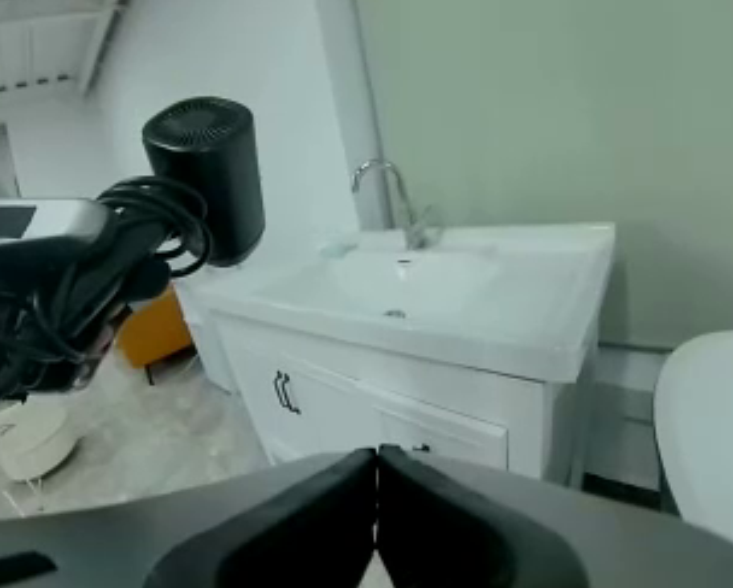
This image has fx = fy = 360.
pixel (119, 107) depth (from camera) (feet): 8.3
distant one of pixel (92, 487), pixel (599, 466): pixel (92, 487)
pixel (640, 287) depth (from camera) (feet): 2.5
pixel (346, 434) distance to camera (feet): 2.5
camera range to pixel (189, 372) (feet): 7.1
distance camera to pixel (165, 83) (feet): 5.8
